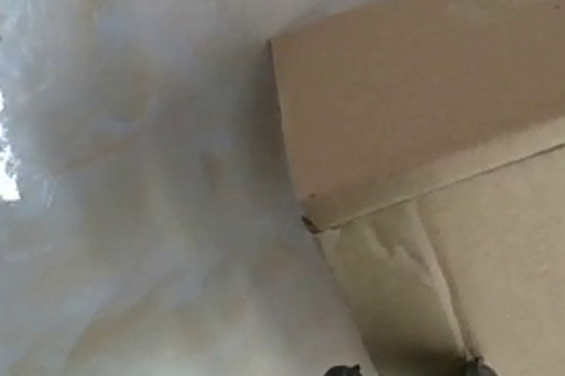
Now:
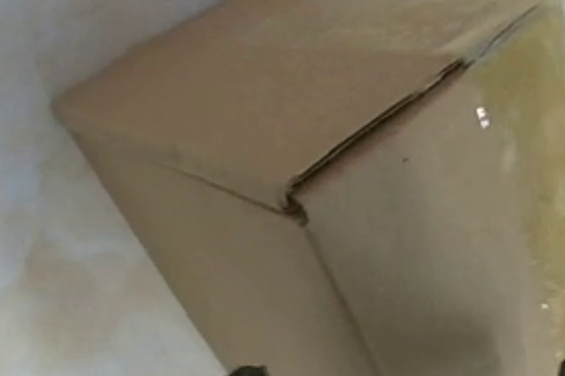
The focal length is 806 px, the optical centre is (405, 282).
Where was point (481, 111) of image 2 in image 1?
moved
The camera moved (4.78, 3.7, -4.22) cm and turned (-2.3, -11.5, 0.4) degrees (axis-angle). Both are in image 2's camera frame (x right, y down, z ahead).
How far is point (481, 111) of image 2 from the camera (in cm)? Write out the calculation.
Same point in image 1: it moved, so can't triangulate
Depth ≈ 13.2 cm
